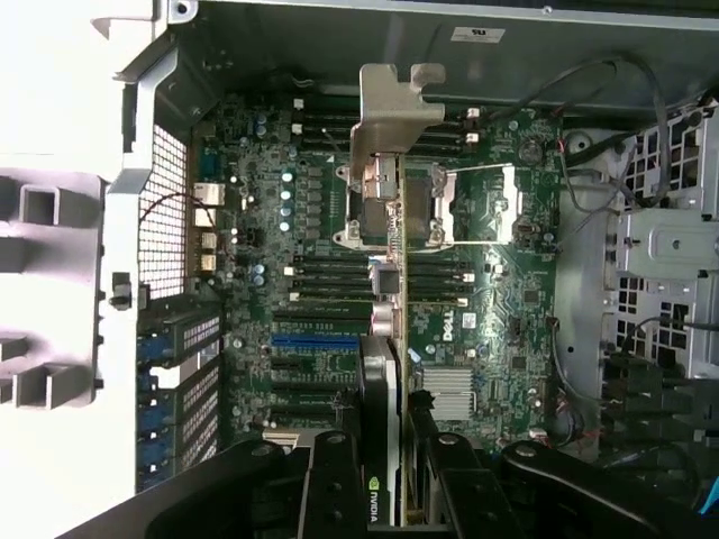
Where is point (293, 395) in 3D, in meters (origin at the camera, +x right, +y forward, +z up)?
(-0.055, 0.380, -0.104)

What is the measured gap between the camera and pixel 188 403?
293 millimetres

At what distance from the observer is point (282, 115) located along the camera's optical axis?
37.1 centimetres

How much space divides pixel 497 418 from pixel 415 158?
23.8 cm

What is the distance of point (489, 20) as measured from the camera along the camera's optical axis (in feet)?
0.80

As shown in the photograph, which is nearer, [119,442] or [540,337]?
[119,442]

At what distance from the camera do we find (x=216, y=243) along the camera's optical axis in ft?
1.19

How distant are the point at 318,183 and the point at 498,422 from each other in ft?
0.85

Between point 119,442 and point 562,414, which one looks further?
point 562,414

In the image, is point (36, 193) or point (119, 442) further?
point (36, 193)

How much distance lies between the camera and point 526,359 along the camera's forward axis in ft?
1.27

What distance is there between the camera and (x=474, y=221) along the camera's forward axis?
0.38m

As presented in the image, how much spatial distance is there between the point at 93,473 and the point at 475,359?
35.9 centimetres

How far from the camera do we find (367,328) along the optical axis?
37.9 cm

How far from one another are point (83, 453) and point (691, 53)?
56.3cm

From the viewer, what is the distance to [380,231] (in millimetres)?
376

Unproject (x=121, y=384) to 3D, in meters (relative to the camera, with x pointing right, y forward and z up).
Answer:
(-0.122, 0.227, -0.057)

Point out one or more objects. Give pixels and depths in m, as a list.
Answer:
- silver bracket (397, 106): 0.127 m
- motherboard (511, 302): 0.385 m
